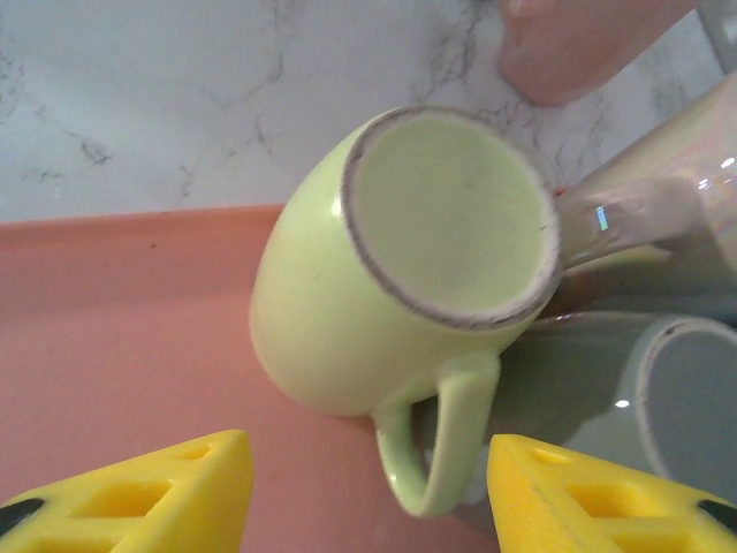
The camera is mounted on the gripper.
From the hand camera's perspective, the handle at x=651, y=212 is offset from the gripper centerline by 0.035 meters up.
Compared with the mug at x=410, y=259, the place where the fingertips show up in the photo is lower.
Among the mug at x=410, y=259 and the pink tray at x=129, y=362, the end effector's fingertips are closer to the mug.
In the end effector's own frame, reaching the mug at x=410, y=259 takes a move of 0.008 meters right, 0.036 meters up and 0.019 meters forward.
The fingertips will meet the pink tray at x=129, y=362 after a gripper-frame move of 0.089 meters left, 0.025 meters down and 0.068 meters forward.
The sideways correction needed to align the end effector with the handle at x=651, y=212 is 0.081 meters right.
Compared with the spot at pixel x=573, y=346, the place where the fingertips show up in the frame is lower.
